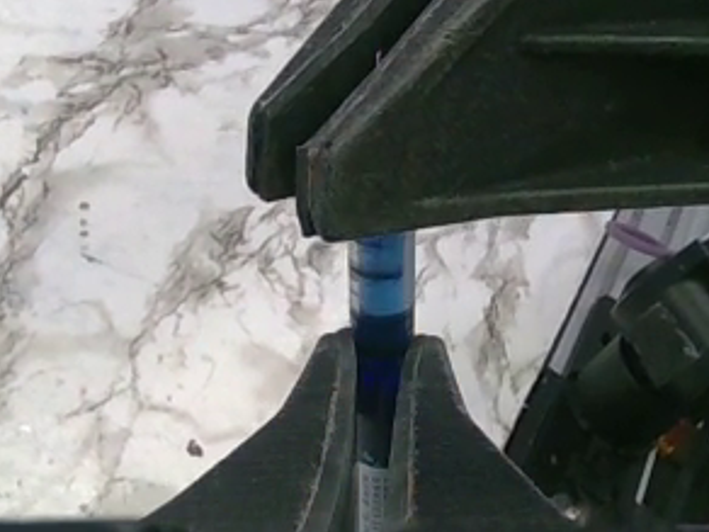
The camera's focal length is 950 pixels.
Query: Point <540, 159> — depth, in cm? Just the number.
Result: 13.6
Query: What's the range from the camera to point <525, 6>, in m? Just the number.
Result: 0.123
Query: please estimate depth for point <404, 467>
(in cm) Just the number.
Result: 9.4
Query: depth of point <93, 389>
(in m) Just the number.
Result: 0.478
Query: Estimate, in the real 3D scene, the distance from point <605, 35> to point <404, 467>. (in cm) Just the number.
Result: 7.0
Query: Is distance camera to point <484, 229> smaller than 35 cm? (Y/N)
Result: N
